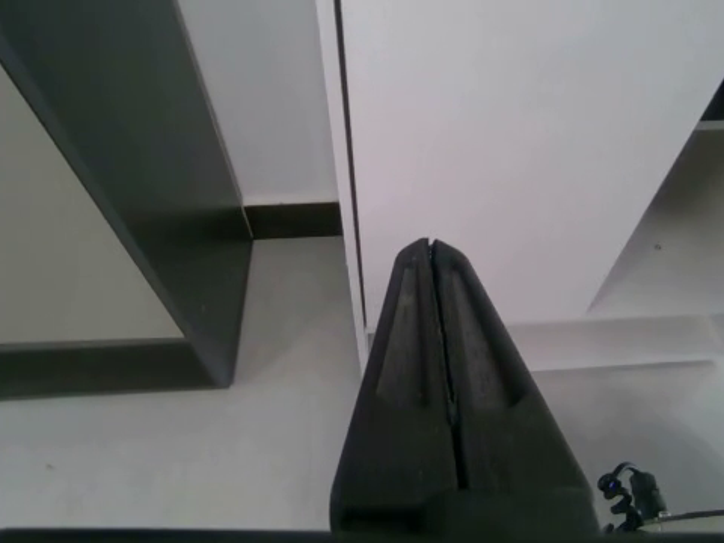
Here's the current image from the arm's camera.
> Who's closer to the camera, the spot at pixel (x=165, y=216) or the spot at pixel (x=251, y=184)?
the spot at pixel (x=165, y=216)
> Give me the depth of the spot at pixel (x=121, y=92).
around 37.9cm
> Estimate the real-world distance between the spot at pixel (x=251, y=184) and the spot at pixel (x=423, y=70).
around 42.6cm
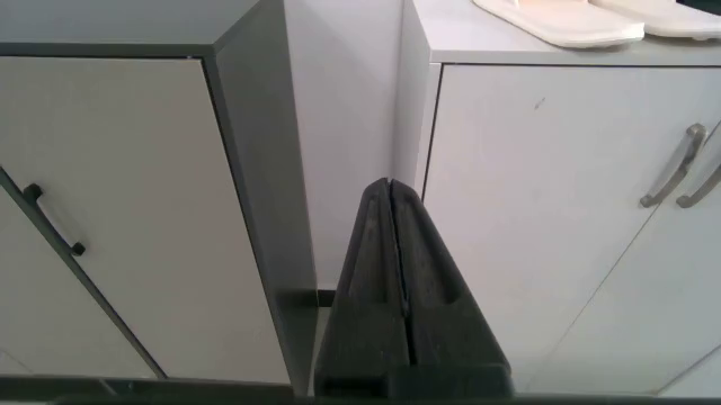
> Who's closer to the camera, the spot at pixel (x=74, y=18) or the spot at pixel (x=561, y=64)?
the spot at pixel (x=561, y=64)
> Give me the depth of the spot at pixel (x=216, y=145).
around 30.6cm
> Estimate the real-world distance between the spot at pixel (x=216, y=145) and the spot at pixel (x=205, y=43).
around 8.2cm
